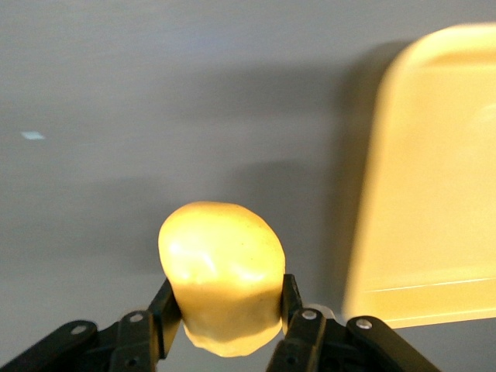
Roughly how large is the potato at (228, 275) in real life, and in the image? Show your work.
Real span ≈ 7.8 cm
Edge pixels: (202, 201), (255, 349)
Span in the image = √((255 - 202)² + (349 - 201)²) = 157 px
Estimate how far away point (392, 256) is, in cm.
28.5
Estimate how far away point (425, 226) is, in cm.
27.2
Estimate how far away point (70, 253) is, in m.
0.252
